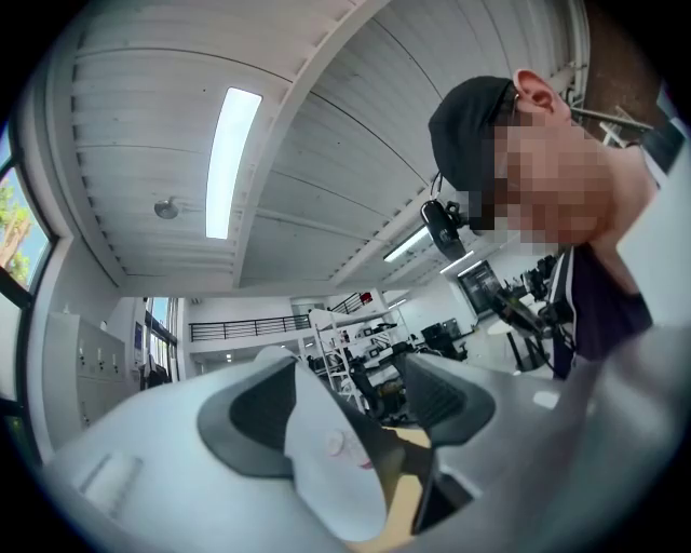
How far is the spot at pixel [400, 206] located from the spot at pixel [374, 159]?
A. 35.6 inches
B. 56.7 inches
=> A
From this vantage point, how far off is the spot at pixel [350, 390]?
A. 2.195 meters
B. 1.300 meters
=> A
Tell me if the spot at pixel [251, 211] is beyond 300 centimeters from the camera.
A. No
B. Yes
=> A
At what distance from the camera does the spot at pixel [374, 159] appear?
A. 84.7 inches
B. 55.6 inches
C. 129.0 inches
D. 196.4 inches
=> B
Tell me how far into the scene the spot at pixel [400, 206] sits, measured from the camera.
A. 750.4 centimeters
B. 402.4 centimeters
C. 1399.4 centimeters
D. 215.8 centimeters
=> D
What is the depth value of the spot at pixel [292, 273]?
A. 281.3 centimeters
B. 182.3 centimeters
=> A
